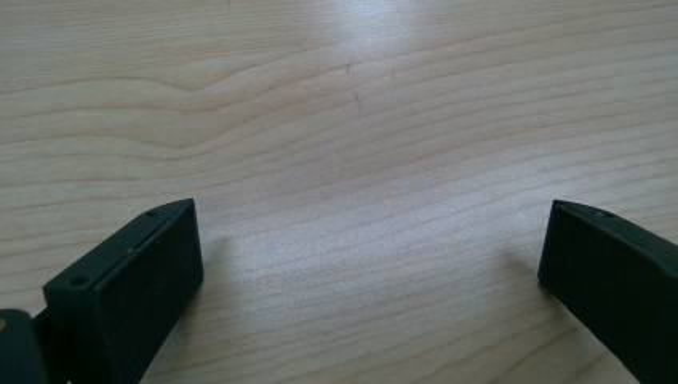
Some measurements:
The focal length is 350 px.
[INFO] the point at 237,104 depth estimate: 12.3 cm.
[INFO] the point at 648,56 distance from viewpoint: 13.3 cm.
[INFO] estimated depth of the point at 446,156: 11.4 cm.
